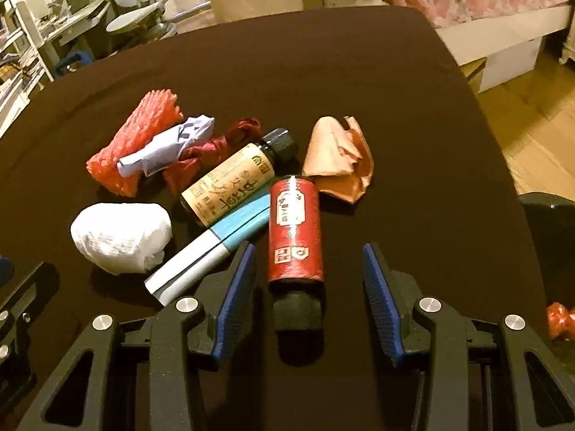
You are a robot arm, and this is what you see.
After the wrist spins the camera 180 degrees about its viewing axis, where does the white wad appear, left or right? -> Right
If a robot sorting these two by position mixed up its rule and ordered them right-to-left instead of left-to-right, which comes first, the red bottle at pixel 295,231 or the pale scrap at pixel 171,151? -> The red bottle
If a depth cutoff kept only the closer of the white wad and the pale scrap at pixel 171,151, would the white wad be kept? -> Yes
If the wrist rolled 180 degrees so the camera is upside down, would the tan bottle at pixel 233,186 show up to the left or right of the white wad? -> Left
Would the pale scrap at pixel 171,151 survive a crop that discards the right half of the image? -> Yes
